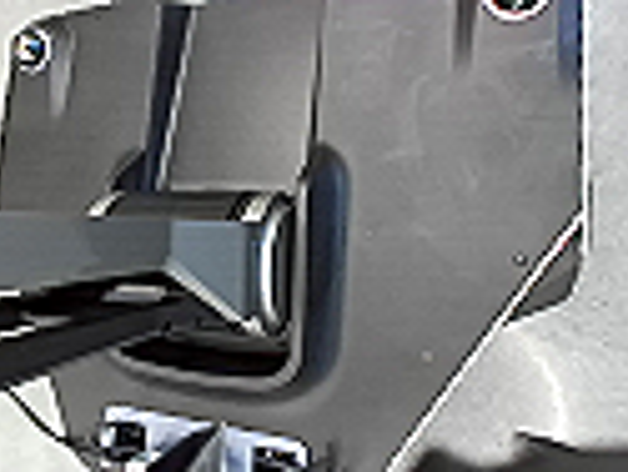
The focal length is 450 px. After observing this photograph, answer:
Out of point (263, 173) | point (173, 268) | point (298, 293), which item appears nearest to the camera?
point (173, 268)

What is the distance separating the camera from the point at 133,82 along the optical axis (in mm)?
506

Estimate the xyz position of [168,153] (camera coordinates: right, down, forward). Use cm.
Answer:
(-16.6, -9.5, 51.5)

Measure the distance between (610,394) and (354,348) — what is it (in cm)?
44.5

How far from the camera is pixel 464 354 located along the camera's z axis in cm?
37.1

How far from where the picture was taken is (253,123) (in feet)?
1.601

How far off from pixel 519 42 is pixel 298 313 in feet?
0.970

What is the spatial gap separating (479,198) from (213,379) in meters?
0.279

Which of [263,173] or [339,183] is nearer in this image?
[339,183]

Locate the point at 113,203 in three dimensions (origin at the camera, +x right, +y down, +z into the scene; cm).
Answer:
(-17.7, -2.9, 39.6)

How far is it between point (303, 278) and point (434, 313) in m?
0.113

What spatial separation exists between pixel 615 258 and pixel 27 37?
2.601ft

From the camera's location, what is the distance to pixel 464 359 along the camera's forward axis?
0.370 meters

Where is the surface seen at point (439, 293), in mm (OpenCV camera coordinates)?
(104, 48, 381)

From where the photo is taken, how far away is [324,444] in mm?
390

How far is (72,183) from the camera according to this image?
0.517 metres

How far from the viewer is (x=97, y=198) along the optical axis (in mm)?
500

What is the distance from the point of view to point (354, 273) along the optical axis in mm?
398

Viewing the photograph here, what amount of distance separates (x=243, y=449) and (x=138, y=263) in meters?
0.243

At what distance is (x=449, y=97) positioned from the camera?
1.308 feet

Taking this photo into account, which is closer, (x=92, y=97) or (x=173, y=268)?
(x=173, y=268)

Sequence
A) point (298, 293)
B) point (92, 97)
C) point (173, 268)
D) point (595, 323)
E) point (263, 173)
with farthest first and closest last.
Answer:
1. point (595, 323)
2. point (92, 97)
3. point (263, 173)
4. point (298, 293)
5. point (173, 268)

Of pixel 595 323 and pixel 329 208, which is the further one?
pixel 595 323
